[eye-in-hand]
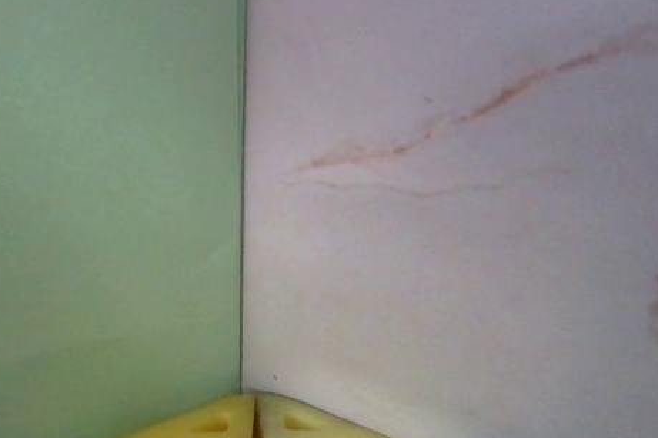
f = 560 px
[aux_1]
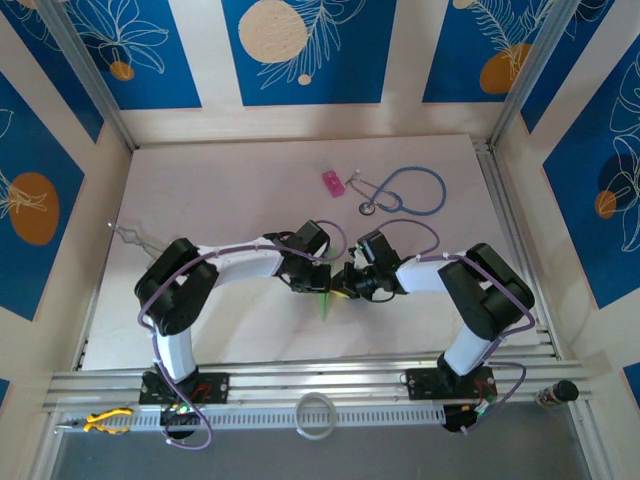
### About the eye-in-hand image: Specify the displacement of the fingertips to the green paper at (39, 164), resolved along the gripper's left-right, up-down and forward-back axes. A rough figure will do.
Left 3 centimetres / up 5 centimetres / back 1 centimetre.

